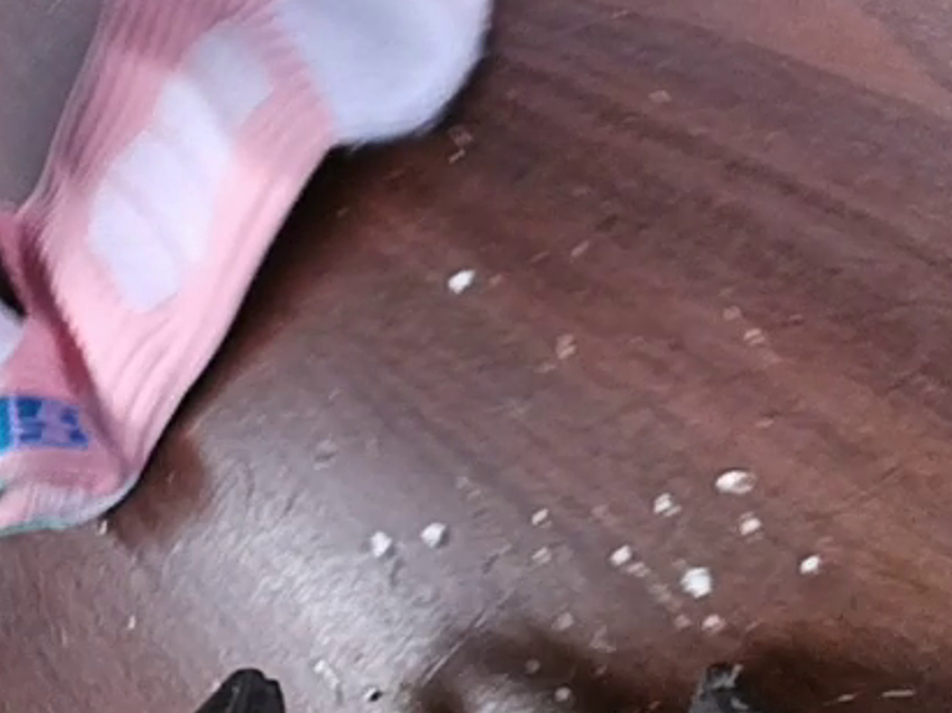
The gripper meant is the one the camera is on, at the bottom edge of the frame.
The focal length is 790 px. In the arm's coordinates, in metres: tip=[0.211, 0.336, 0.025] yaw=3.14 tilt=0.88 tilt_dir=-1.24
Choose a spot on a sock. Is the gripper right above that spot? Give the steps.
Sock: at (306, 17)
Spot straight below the gripper: (518, 697)
Offset right in the image ≈ -0.033 m
Offset up in the image ≈ 0.122 m
Image right, in the arm's axes = (cos(yaw), sin(yaw)) = (cos(3.14), sin(3.14)) = (-1.000, 0.002)
Image up, in the arm's axes = (-sin(yaw), cos(yaw)) = (-0.002, -1.000)
Move = offset right × image right + offset up × image up = -0.033 × (-1.000, 0.002) + 0.122 × (-0.002, -1.000) = (0.033, -0.122) m
Target = tip + move = (0.211, 0.336) + (0.033, -0.122) = (0.244, 0.214) m
Distance to move = √(0.033² + (-0.122)²) = 0.126 m
Lined up (within 0.02 m)? 0.126 ≥ 0.02, so no
